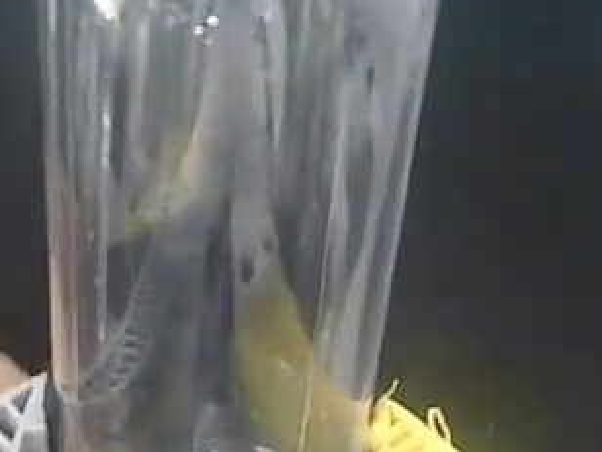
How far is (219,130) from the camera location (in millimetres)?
91

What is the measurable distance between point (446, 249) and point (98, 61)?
22.9 cm

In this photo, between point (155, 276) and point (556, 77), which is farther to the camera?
point (556, 77)

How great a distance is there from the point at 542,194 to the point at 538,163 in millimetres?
16

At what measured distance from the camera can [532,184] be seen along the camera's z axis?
333 mm

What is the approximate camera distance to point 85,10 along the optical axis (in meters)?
0.09

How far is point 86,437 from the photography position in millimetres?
112

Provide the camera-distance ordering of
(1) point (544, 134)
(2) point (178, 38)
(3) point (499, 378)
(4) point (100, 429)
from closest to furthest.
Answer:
(2) point (178, 38) → (4) point (100, 429) → (3) point (499, 378) → (1) point (544, 134)

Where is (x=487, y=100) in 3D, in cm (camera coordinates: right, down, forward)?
(7.2, -4.9, 36.5)

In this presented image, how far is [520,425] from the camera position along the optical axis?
10.36 inches

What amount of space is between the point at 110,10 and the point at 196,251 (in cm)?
2.7

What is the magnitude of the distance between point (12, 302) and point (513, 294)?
0.526 ft

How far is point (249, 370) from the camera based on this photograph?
0.339ft

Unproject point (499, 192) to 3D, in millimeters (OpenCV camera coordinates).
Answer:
(69, -11, 329)

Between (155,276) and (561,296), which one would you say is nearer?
(155,276)

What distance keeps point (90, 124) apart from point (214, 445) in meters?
0.04

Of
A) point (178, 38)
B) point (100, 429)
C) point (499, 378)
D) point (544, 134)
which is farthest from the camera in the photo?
point (544, 134)

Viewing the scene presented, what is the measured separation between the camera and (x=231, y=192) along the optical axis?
0.09 m

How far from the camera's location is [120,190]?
0.313 ft

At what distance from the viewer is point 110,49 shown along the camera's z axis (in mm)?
89

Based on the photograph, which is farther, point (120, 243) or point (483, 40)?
point (483, 40)

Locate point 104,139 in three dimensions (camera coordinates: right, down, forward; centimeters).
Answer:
(-2.1, -0.9, 9.4)
